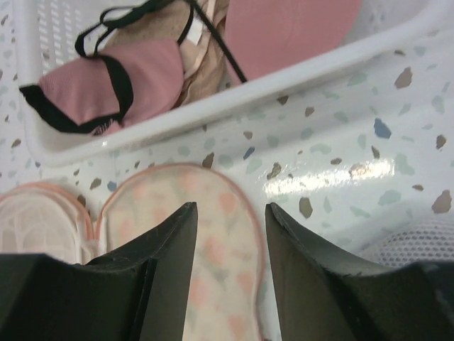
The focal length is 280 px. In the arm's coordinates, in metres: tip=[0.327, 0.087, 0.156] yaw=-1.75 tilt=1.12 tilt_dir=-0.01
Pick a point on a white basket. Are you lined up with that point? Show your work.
White basket: at (35, 44)
Where the gripper would land if it went straight down: (275, 221)
Gap right in the picture ≈ -0.212 m
Gap up in the picture ≈ 0.170 m
Picture right, in the arm's axes = (cos(yaw), sin(yaw)) = (cos(-1.75), sin(-1.75)) = (-0.178, -0.984)
Picture up, in the arm's axes = (-sin(yaw), cos(yaw)) = (0.984, -0.178)
Move = gap right · picture right + gap up · picture up = -0.212 · (-0.178, -0.984) + 0.170 · (0.984, -0.178) = (0.205, 0.178) m
Goal = tip + move = (0.327, 0.087) + (0.205, 0.178) = (0.532, 0.265) m
Distance to move = √(0.205² + 0.178²) = 0.271 m
Lined up (within 0.02 m)? 0.271 ≥ 0.02, so no
